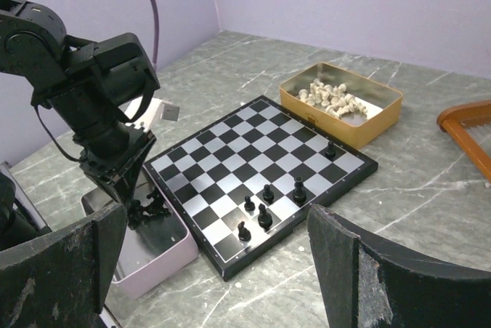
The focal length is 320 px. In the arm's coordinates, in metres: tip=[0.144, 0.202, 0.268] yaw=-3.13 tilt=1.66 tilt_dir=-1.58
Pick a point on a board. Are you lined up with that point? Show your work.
Board: at (259, 148)
Going straight down, the gripper lands: below the picture
Offset right in the picture ≈ 0.011 m
Offset up in the picture ≈ 0.319 m
Picture right, in the arm's axes = (cos(yaw), sin(yaw)) = (cos(-3.13), sin(-3.13)) = (-1.000, -0.012)
Picture up, in the arm's axes = (-sin(yaw), cos(yaw)) = (0.012, -1.000)
Move = offset right × picture right + offset up × picture up = 0.011 × (-1.000, -0.012) + 0.319 × (0.012, -1.000) = (-0.007, -0.319) m
Goal = tip + move = (0.144, 0.202) + (-0.007, -0.319) = (0.137, -0.117) m
Length of the move = √((-0.007)² + (-0.319)²) = 0.319 m
Lined up (within 0.02 m)? 0.319 ≥ 0.02, so no
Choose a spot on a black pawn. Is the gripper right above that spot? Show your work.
Black pawn: at (248, 205)
Going straight down, the gripper lands: below the picture
Offset right in the picture ≈ -0.014 m
Offset up in the picture ≈ 0.196 m
Picture right, in the arm's axes = (cos(yaw), sin(yaw)) = (cos(-3.13), sin(-3.13)) = (-1.000, -0.012)
Picture up, in the arm's axes = (-sin(yaw), cos(yaw)) = (0.012, -1.000)
Move = offset right × picture right + offset up × picture up = -0.014 × (-1.000, -0.012) + 0.196 × (0.012, -1.000) = (0.016, -0.196) m
Goal = tip + move = (0.144, 0.202) + (0.016, -0.196) = (0.160, 0.006) m
Length of the move = √(0.016² + (-0.196)²) = 0.197 m
Lined up (within 0.02 m)? 0.197 ≥ 0.02, so no
